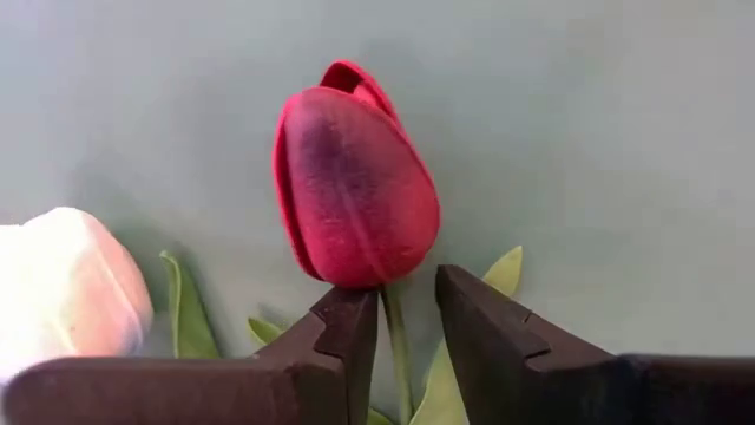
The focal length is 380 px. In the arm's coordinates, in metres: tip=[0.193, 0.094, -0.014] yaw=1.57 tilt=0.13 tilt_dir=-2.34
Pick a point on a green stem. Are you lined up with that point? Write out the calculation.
Green stem: at (389, 293)
Spot straight below the gripper: (415, 282)
Gap right in the picture ≈ -0.007 m
Gap up in the picture ≈ 0.000 m
Picture right, in the arm's axes = (cos(yaw), sin(yaw)) = (cos(1.57), sin(1.57)) = (0.001, 1.000)
Picture up, in the arm's axes = (-sin(yaw), cos(yaw)) = (-1.000, 0.001)
Move = gap right * picture right + gap up * picture up = -0.007 * (0.001, 1.000) + 0.000 * (-1.000, 0.001) = (0.000, -0.007) m
Target = tip + move = (0.193, 0.094) + (0.000, -0.007) = (0.193, 0.087) m
Distance to move = sqrt(0.000^2 + (-0.007)^2) = 0.007 m
Lined up (within 0.02 m)? 0.007 < 0.02, so yes
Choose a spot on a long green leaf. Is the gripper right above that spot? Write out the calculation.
Long green leaf: at (195, 346)
Spot straight below the gripper: (415, 282)
Gap right in the picture ≈ -0.064 m
Gap up in the picture ≈ -0.019 m
Picture right, in the arm's axes = (cos(yaw), sin(yaw)) = (cos(1.57), sin(1.57)) = (0.001, 1.000)
Picture up, in the arm's axes = (-sin(yaw), cos(yaw)) = (-1.000, 0.001)
Move = gap right * picture right + gap up * picture up = -0.064 * (0.001, 1.000) + (-0.019) * (-1.000, 0.001) = (0.019, -0.064) m
Target = tip + move = (0.193, 0.094) + (0.019, -0.064) = (0.212, 0.030) m
Distance to move = sqrt(0.019^2 + (-0.064)^2) = 0.067 m
Lined up (within 0.02 m)? 0.067 >= 0.02, so no
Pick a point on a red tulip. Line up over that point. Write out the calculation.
Red tulip: at (358, 198)
Spot straight below the gripper: (415, 282)
Gap right in the picture ≈ -0.011 m
Gap up in the picture ≈ 0.031 m
Picture right, in the arm's axes = (cos(yaw), sin(yaw)) = (cos(1.57), sin(1.57)) = (0.001, 1.000)
Picture up, in the arm's axes = (-sin(yaw), cos(yaw)) = (-1.000, 0.001)
Move = gap right * picture right + gap up * picture up = -0.011 * (0.001, 1.000) + 0.031 * (-1.000, 0.001) = (-0.031, -0.011) m
Target = tip + move = (0.193, 0.094) + (-0.031, -0.011) = (0.162, 0.083) m
Distance to move = sqrt((-0.031)^2 + (-0.011)^2) = 0.033 m
Lined up already (within 0.02 m)? 0.033 >= 0.02, so no
